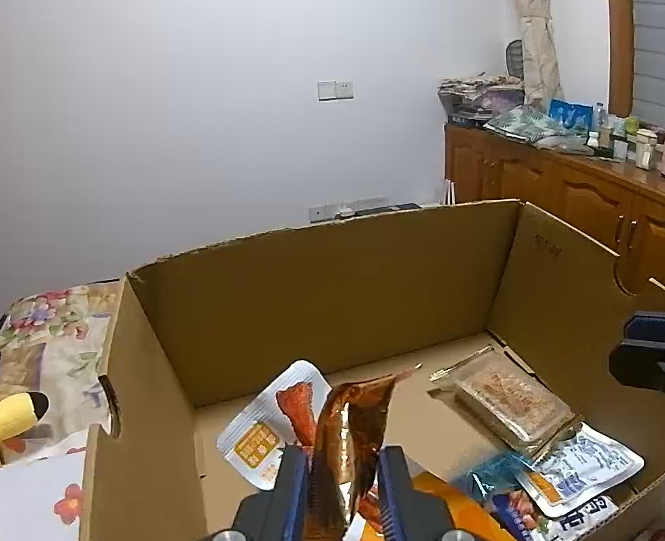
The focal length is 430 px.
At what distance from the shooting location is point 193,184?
6.104ft

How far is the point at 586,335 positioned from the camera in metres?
0.26

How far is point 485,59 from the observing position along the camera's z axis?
6.692ft

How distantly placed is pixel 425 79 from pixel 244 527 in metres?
2.24

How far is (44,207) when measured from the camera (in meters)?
1.62

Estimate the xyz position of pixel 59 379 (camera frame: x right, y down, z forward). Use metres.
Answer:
(-0.587, 0.206, 0.757)

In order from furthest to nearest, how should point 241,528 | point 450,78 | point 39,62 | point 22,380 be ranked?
1. point 450,78
2. point 39,62
3. point 22,380
4. point 241,528

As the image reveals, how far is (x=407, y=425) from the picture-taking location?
284mm

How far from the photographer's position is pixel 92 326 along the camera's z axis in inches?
38.32

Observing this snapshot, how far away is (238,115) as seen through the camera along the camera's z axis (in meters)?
1.81

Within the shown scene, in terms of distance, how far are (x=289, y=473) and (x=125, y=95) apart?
6.266 ft

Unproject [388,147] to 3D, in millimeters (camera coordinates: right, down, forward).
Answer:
(277, -634, 2110)

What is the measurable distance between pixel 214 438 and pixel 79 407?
0.59 m

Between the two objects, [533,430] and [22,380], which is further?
[22,380]

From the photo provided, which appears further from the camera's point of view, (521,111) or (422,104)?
(422,104)

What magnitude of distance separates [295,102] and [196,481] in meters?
1.87

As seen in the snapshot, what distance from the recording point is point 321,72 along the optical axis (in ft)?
6.05
